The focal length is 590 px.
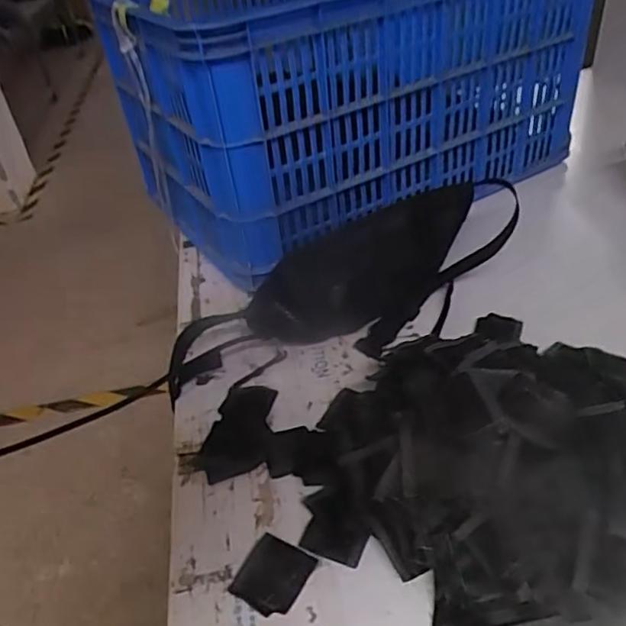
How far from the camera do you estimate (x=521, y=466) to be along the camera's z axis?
0.39 m

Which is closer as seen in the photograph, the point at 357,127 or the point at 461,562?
the point at 461,562

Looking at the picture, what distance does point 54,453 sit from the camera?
161.4 cm

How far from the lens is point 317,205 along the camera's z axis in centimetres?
73.2

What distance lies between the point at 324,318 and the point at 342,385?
2.99 inches

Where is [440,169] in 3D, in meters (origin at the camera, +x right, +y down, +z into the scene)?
(0.175, -0.196, 0.807)

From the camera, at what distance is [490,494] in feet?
1.27

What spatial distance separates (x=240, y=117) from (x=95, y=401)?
1413mm

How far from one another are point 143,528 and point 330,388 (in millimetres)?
1033

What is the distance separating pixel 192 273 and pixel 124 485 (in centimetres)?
92.1

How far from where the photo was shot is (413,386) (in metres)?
0.46

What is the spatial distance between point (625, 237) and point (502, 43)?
0.29m

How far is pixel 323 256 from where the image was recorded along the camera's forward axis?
1.965ft

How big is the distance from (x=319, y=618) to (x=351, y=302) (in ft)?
1.04

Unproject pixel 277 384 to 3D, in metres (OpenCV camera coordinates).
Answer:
(-0.036, 0.073, 0.603)

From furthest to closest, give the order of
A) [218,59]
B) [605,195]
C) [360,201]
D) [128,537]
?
[128,537], [605,195], [360,201], [218,59]

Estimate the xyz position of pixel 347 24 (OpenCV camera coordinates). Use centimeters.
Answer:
(3.7, -30.7, 62.5)

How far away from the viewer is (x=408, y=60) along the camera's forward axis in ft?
2.27

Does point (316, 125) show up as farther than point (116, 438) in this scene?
No

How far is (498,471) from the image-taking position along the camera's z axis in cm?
39.0

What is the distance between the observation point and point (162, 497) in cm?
147.5

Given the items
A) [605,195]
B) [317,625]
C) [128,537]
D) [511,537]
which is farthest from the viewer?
[128,537]
